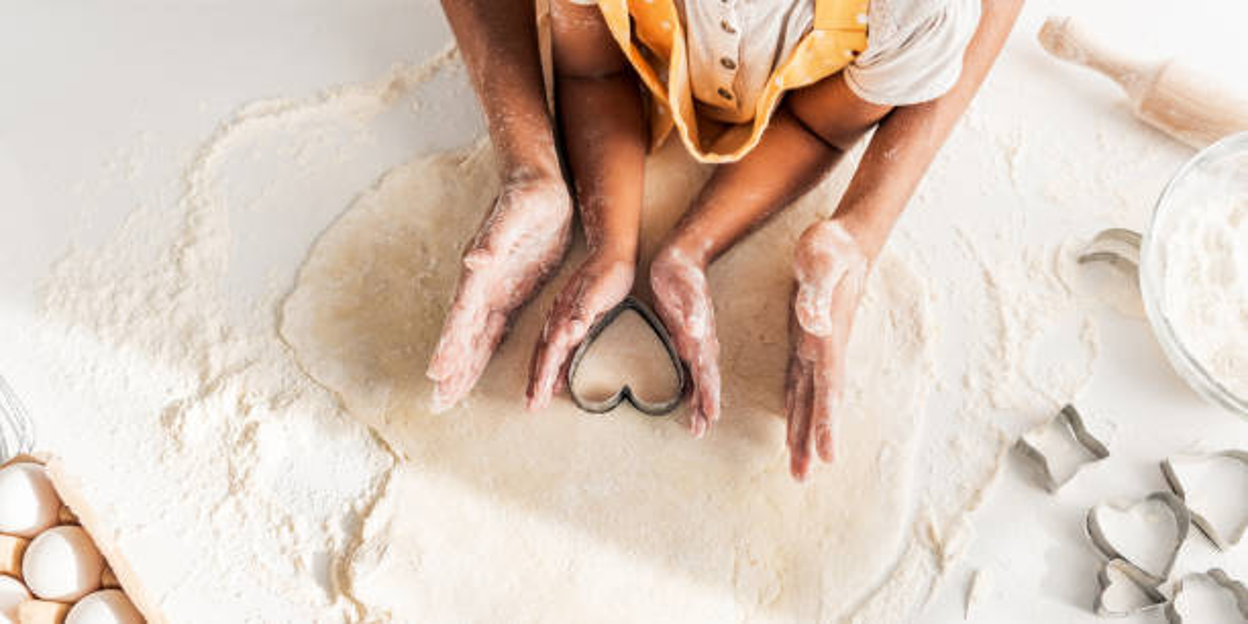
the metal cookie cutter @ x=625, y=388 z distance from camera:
92 cm
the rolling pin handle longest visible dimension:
9 cm
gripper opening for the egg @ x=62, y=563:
4 cm
